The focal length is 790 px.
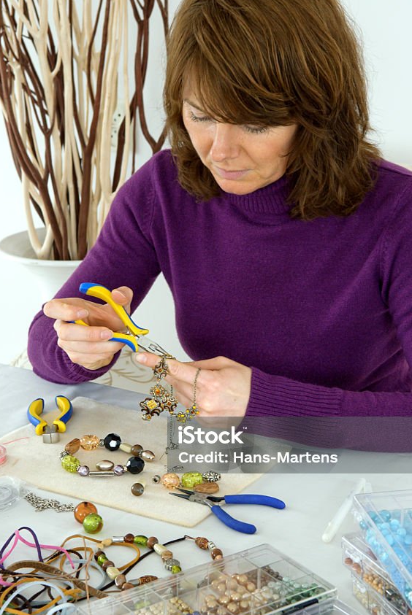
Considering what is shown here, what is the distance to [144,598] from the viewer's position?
0.73 metres

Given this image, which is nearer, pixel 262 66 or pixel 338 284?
pixel 262 66

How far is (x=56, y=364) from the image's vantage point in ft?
4.10

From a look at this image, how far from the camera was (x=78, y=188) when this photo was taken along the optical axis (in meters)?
2.26

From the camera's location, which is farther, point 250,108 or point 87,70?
point 87,70

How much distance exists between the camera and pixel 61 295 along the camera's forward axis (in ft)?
4.40

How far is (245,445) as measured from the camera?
3.49ft

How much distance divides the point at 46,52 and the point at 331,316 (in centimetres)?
122

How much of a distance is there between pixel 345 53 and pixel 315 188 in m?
0.22

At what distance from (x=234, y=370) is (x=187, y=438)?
117mm

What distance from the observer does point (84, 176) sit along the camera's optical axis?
220cm

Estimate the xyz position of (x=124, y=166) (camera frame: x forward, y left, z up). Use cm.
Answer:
(232, 24, 41)

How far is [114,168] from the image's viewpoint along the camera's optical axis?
2.43 metres

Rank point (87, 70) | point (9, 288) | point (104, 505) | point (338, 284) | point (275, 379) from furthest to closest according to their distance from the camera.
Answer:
1. point (9, 288)
2. point (87, 70)
3. point (338, 284)
4. point (275, 379)
5. point (104, 505)

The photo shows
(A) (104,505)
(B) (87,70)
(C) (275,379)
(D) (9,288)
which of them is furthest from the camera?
(D) (9,288)

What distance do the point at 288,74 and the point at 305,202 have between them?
263 millimetres

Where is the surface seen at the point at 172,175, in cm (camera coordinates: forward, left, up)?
(144, 6, 24)

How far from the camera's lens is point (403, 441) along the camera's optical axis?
1.08m

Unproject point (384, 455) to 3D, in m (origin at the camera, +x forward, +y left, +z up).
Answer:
(1.07, -0.24, -0.20)

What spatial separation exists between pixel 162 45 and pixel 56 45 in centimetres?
32

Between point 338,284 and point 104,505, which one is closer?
point 104,505

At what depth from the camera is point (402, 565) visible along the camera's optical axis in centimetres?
71

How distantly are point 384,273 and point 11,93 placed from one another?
4.44 ft
